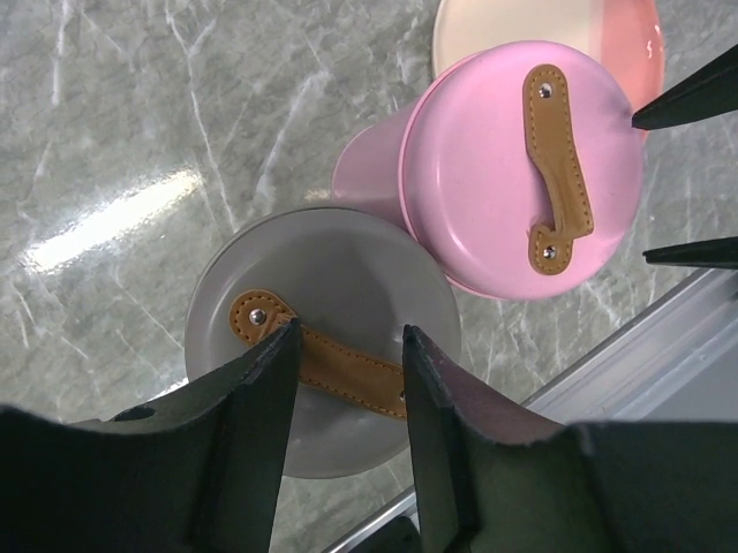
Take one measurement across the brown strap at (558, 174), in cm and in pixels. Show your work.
Real span ~ 8.1 cm
Edges: (554, 65), (562, 270)
Span in the image = sqrt((562 - 554)**2 + (270 - 65)**2) = 205 px
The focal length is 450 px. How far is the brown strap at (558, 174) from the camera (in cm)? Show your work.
Distance = focal length * real span / span in the image = 450 * 8.1 / 205 = 17.8 cm
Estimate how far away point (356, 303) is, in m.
0.162
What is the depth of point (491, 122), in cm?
17.3
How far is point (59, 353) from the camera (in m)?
0.284
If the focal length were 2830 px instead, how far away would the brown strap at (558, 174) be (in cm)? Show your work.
Distance = focal length * real span / span in the image = 2830 * 8.1 / 205 = 111.8 cm
